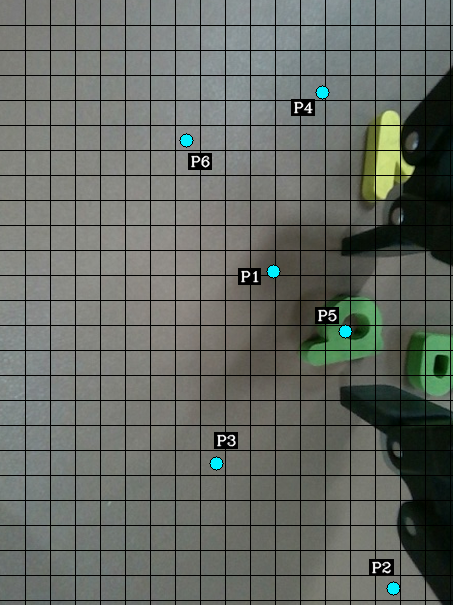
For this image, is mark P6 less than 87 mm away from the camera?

No

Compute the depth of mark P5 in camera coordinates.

About 159 mm

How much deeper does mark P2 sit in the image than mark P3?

About 23 mm

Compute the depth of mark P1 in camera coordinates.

About 151 mm

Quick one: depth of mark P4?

About 152 mm

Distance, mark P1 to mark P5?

About 38 mm

